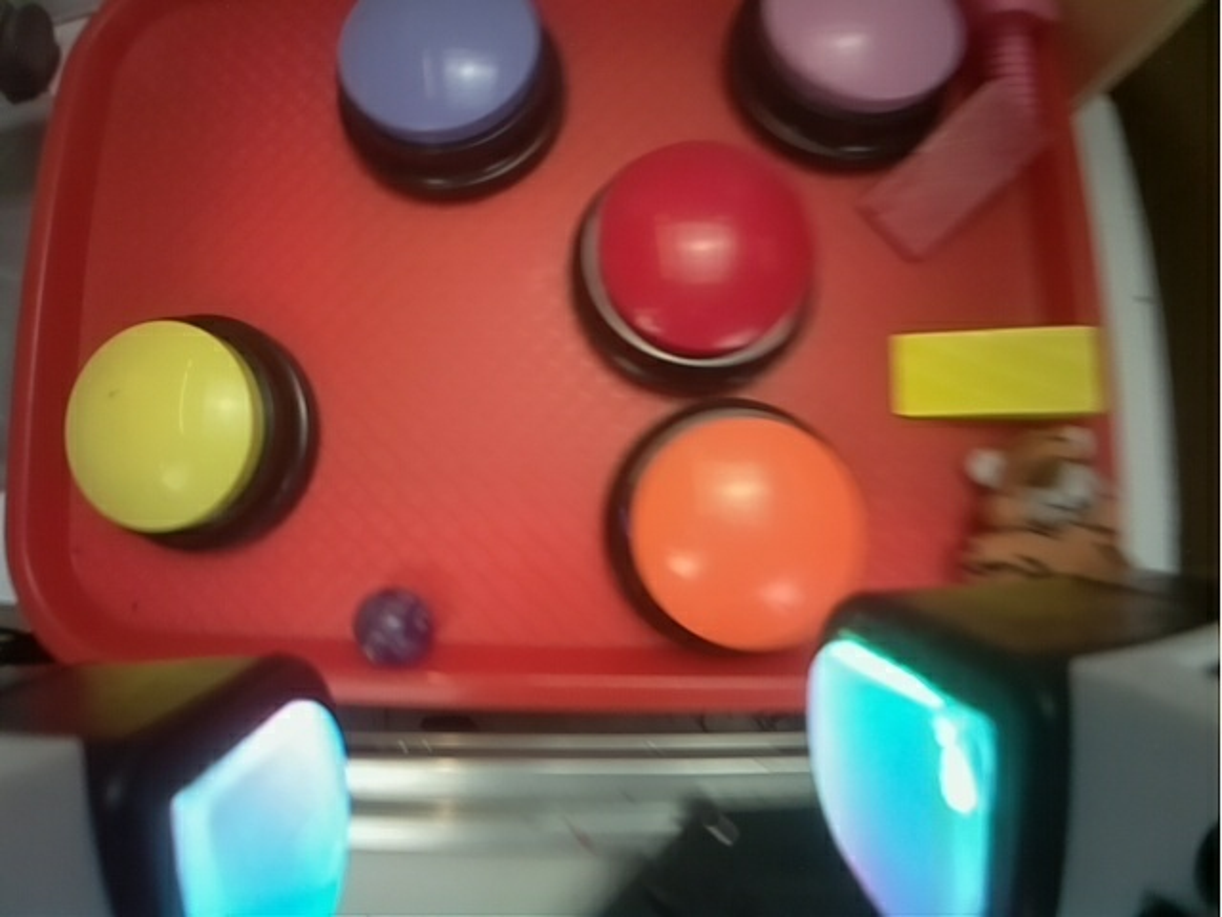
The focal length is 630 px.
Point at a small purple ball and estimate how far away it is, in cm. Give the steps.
Pixel: (392, 625)
Edges: (354, 627), (432, 627)
Apparent size = 432 - 354 = 78 px
True size ~ 2.7 cm
Distance = focal length * true size / apparent size = 630 * 2.7 / 78 = 21.8 cm
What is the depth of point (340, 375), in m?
0.24
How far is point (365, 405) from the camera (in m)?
0.23
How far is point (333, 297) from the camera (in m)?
0.24
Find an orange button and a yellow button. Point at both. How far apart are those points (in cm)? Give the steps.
Orange button: pixel (745, 507), depth ~ 19.9 cm
Yellow button: pixel (163, 428), depth ~ 19.9 cm
Gap across the image ~ 19.0 cm
Depth gap = 19.9 - 19.9 = 0.0 cm
Total distance = sqrt(gap across the image**2 + depth gap**2) = sqrt(19.0**2 + 0.0**2) = 19.0 cm
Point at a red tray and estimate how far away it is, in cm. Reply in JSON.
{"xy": [205, 186], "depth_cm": 24.4}
